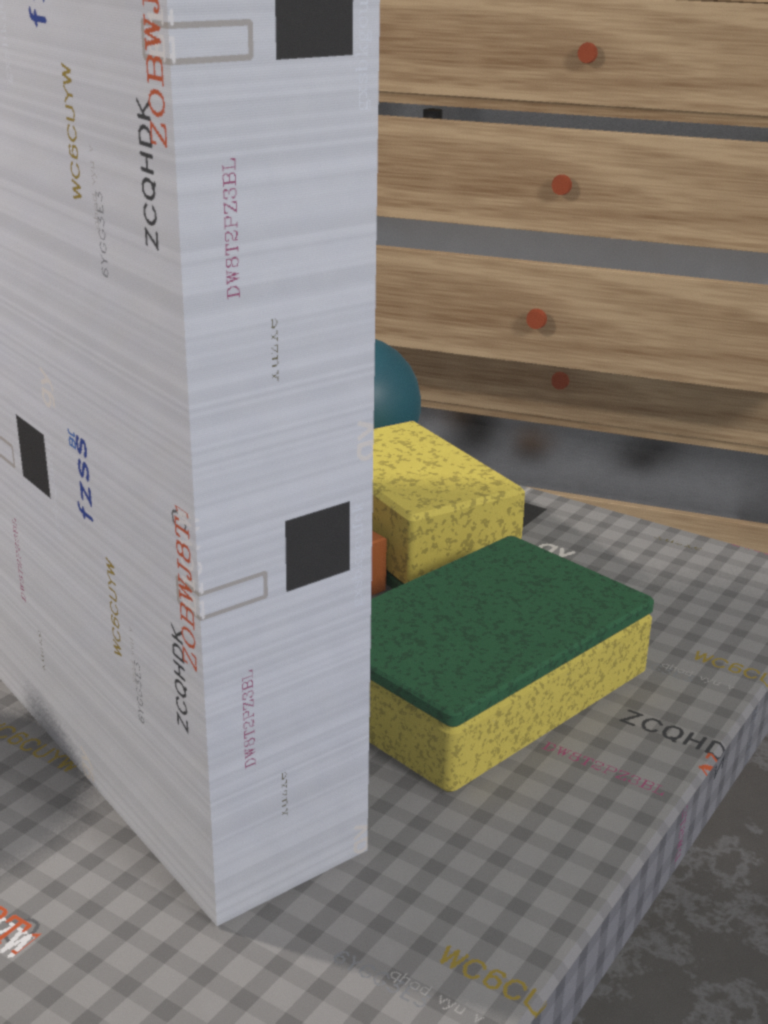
Find the depth of the sponge at <496, 656>.
41.5cm.
Can you see whether the spot at pixel <376, 315> or the spot at pixel <272, 926> is farther from the camera?
The spot at pixel <376, 315>.
From where this photo was taken, how far away is the spot at pixel <567, 551>?
55.3cm.
